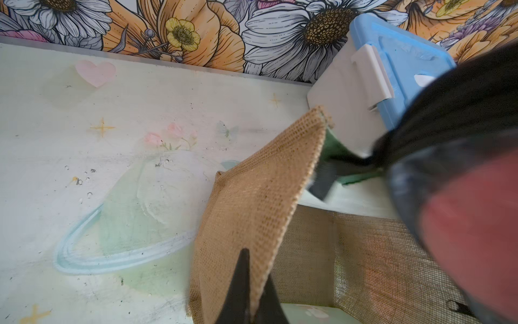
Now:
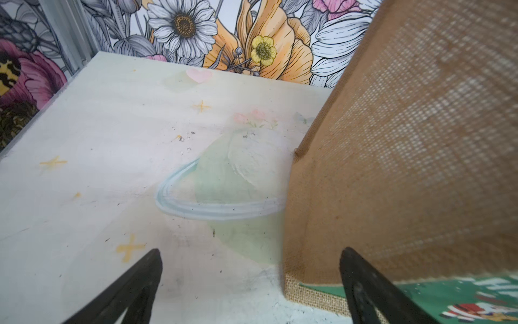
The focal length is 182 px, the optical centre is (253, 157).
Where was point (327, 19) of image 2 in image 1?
[257, 8]
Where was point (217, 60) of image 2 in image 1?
[122, 42]
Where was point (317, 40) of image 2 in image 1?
[247, 28]
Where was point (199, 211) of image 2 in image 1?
[106, 264]
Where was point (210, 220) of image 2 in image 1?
[118, 270]
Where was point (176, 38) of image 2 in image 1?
[48, 11]
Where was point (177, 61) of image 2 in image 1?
[62, 41]
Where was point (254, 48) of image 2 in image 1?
[170, 31]
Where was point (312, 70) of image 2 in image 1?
[245, 58]
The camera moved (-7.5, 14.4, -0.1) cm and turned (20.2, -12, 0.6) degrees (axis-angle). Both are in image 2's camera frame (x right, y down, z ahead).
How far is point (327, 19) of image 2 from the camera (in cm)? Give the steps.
Same point in image 1: (257, 8)
Lens distortion: small, but non-square pixels can throw off triangulation
Estimated depth ≈ 37.3 cm
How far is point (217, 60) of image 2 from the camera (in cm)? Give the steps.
Same point in image 1: (122, 42)
Lens distortion: small, but non-square pixels can throw off triangulation
Estimated depth ≈ 40.9 cm
